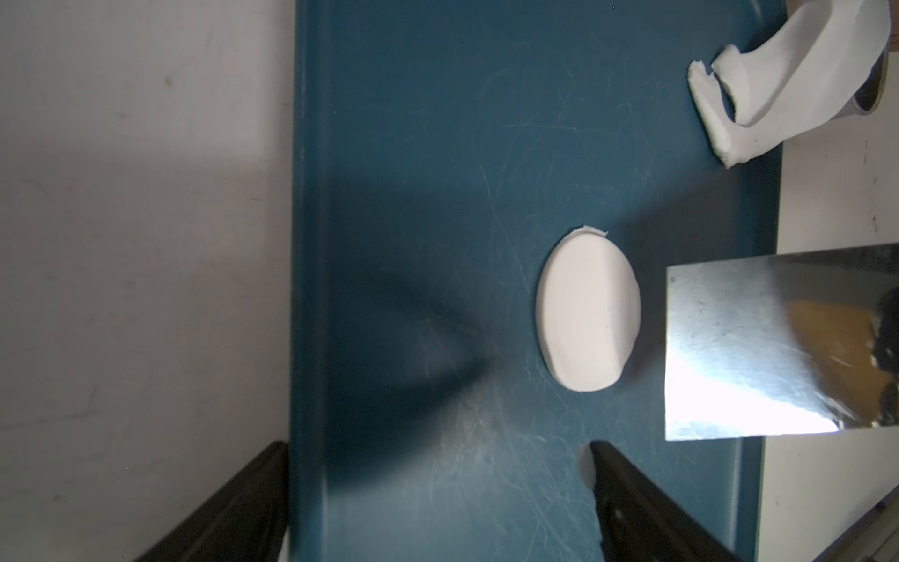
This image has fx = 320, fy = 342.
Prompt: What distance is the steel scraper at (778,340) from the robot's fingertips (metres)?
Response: approx. 0.13 metres

